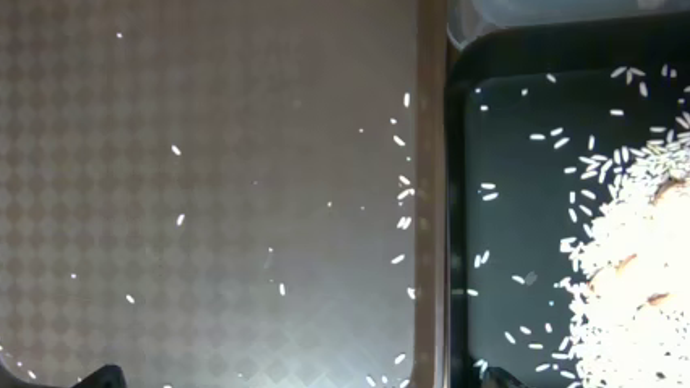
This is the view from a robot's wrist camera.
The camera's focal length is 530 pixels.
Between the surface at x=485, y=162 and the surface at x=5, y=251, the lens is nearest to the surface at x=485, y=162.
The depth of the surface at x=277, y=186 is 28.3 centimeters.
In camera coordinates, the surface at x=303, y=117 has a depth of 28.2 centimeters.
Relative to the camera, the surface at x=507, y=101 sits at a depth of 26.5 centimeters.
